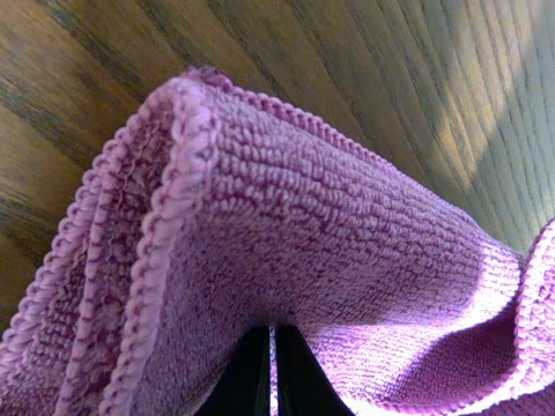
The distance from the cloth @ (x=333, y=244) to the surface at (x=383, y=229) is 0.013 m.
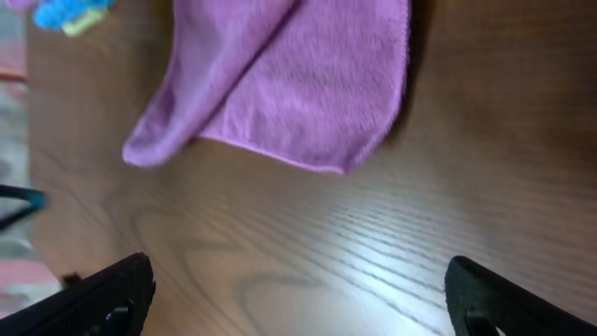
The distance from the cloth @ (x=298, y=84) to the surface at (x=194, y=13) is 0.150 m.
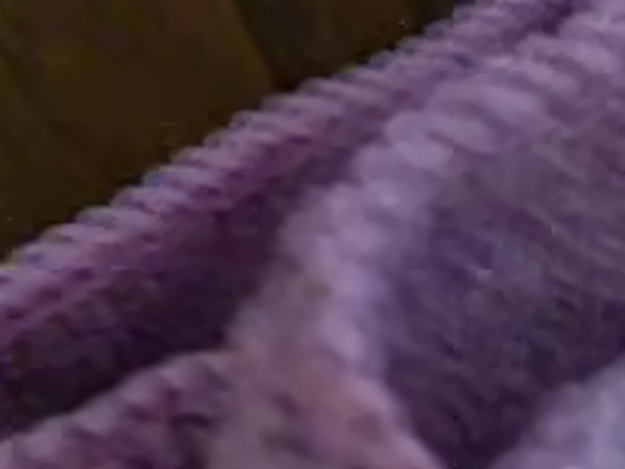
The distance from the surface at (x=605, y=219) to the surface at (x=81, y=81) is 0.039 m.
